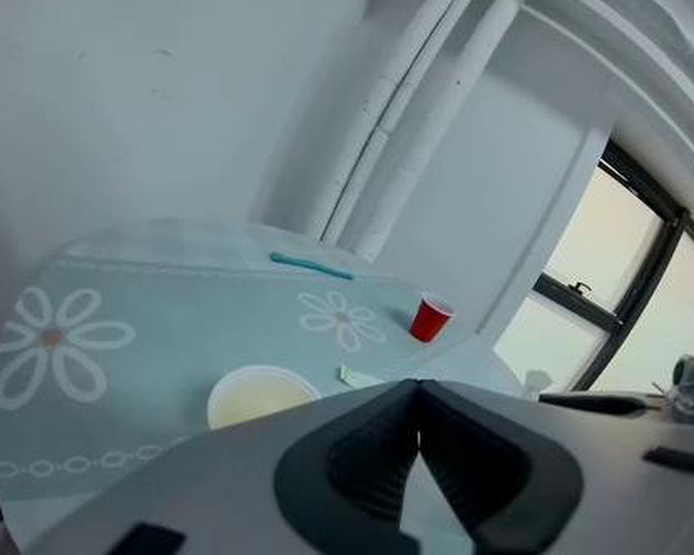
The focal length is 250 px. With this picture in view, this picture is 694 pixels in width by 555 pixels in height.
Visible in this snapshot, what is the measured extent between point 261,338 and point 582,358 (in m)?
1.81

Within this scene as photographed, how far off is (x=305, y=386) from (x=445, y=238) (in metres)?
0.84

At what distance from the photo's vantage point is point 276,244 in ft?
1.91

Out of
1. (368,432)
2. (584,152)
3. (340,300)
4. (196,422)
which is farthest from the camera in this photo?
(584,152)

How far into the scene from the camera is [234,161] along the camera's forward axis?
729 millimetres

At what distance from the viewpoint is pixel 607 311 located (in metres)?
0.99

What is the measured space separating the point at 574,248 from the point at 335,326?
1.40 meters

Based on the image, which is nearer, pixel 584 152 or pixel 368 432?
pixel 368 432

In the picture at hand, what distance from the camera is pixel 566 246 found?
1.03 meters

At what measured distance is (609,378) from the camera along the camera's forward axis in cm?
108.4

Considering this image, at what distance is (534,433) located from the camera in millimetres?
49

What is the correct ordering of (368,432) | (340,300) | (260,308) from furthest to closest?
1. (340,300)
2. (260,308)
3. (368,432)

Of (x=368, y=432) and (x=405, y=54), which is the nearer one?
(x=368, y=432)

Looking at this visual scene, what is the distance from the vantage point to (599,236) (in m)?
0.95

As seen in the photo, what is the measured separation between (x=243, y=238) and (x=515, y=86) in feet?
3.44

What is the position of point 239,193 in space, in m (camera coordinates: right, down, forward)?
(-0.375, -0.281, 0.844)

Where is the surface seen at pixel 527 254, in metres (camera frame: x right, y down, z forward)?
(0.695, -0.082, 0.815)

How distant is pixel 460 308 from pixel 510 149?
66.3 cm

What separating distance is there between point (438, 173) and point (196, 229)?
768mm

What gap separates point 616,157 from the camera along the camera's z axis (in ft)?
2.45

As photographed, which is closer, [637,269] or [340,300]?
[340,300]

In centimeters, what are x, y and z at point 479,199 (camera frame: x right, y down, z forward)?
(47.8, -28.9, 81.4)

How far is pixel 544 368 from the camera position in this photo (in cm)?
121.1
